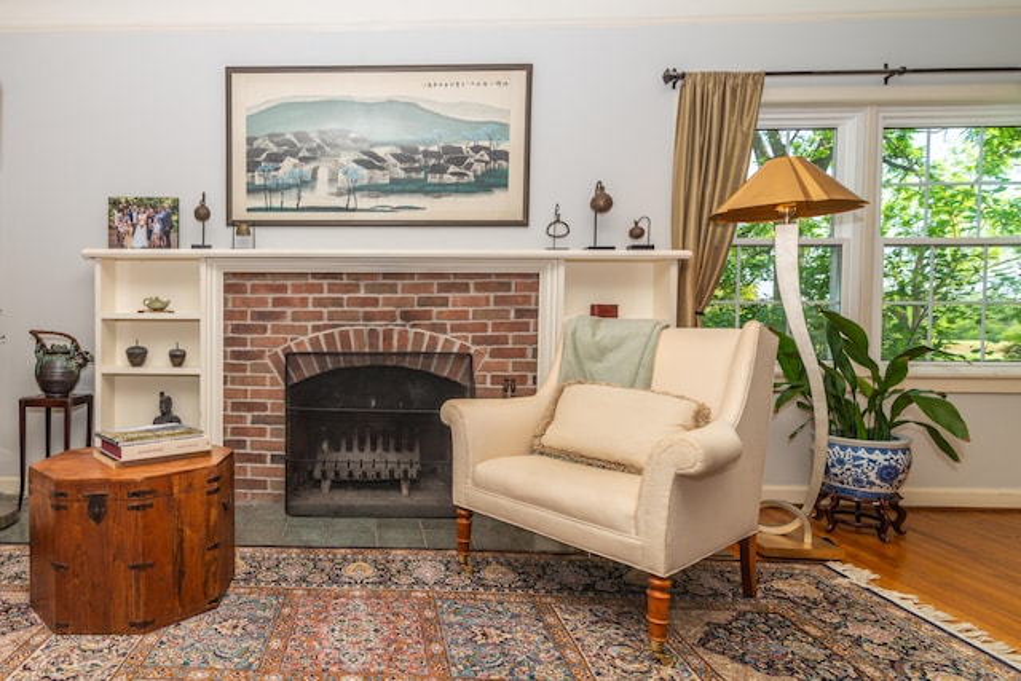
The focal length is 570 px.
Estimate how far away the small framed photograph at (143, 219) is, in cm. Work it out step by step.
Edges: (107, 222), (179, 222)
True size ≈ 38.3 cm
Size in pixels = 179 − 107 = 72 px
Depth = focal length × true size ÷ size in pixels = 570 × 38.3 ÷ 72 = 303.2 cm
